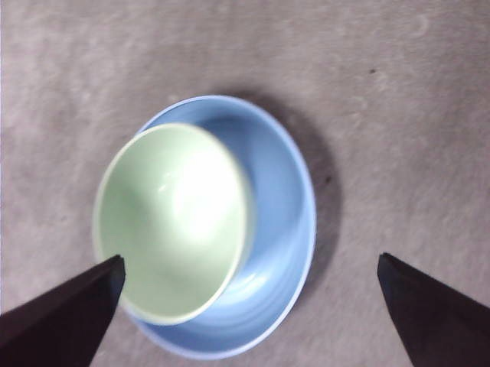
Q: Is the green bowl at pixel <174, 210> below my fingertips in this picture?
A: Nope.
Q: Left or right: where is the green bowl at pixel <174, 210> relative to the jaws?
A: Left, no doubt.
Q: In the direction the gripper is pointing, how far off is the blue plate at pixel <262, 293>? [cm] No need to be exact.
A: Approximately 11 centimetres.
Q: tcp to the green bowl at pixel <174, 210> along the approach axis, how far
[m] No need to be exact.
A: 0.18 metres in the pointing direction.
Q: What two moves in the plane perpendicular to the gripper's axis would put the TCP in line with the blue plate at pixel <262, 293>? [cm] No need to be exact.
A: The gripper should go 1 centimetre to the right and 10 centimetres down.
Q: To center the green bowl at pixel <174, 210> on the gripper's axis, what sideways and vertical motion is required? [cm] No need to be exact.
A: The in-plane displacement from the gripper axis to the green bowl at pixel <174, 210> amounts to 7 centimetres left and 7 centimetres down.
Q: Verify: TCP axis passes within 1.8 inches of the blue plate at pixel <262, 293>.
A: nope
